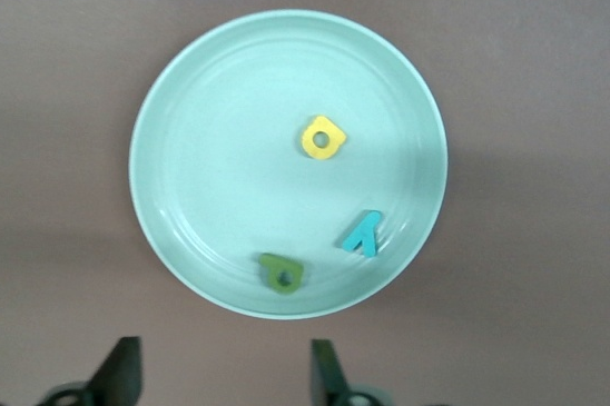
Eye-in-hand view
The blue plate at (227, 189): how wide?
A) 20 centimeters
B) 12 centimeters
A)
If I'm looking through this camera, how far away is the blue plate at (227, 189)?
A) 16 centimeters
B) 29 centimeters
B)
